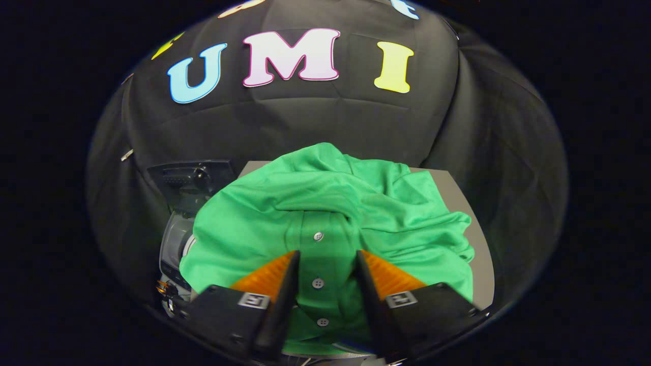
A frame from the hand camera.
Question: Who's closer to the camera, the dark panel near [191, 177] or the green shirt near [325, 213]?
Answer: the green shirt

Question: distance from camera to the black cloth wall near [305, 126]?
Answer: around 63cm

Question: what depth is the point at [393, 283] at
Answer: around 8cm

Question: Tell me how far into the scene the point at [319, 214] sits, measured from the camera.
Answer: around 17cm

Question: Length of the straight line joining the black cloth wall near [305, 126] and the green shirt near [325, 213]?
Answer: around 57cm

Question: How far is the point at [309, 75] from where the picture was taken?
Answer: around 47cm

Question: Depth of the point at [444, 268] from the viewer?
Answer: around 12cm

